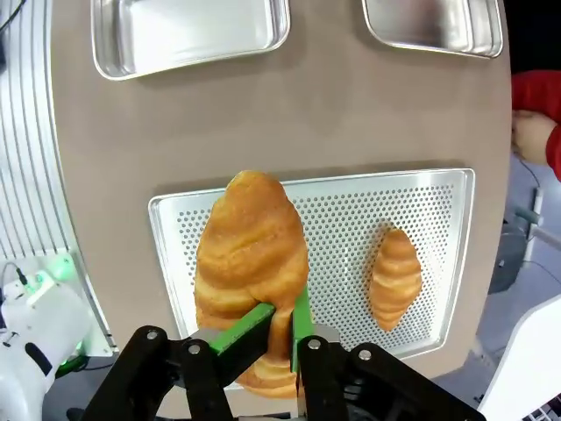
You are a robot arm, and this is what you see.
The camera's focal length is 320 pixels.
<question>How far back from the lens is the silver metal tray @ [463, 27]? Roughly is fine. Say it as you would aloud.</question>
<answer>thirty centimetres</answer>
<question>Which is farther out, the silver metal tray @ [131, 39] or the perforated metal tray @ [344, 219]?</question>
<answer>the perforated metal tray</answer>
